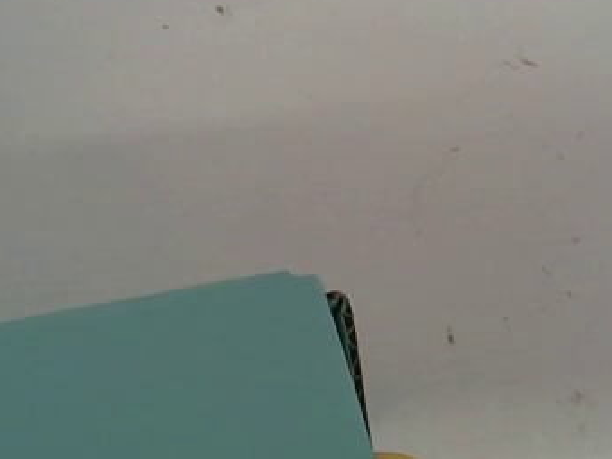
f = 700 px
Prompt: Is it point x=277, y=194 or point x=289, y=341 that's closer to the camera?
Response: point x=289, y=341

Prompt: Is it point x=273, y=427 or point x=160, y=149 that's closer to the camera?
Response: point x=273, y=427

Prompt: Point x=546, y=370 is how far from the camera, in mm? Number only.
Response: 200

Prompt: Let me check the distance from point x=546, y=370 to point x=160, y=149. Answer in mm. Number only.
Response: 131

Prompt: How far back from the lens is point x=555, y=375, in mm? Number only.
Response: 200

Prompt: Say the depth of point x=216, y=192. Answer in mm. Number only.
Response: 210

